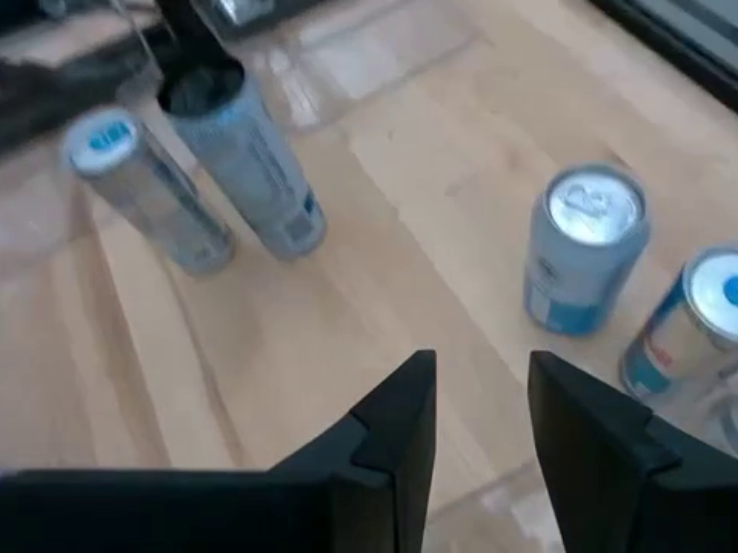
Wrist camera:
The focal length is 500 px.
Looking at this frame, how far are the fingertips from the blue soda can located at (591, 225) in metres? Just the number.
Answer:
0.172
